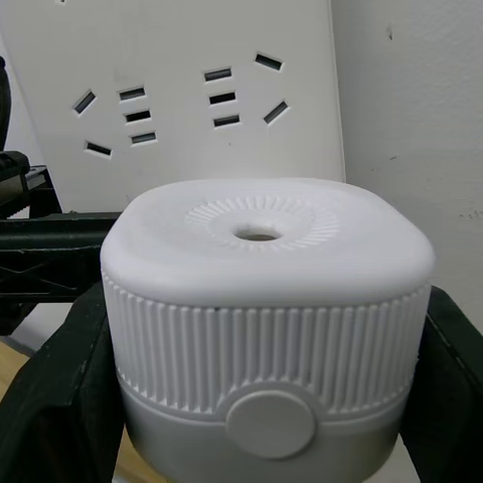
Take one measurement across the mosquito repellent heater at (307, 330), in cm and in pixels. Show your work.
Actual size ≈ 5.1 cm
Edges: (111, 330), (422, 330)
Apparent size = 422 - 111 = 311 px
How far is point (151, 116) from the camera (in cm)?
10.8
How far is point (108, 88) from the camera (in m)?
0.106
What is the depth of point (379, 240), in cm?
6.5
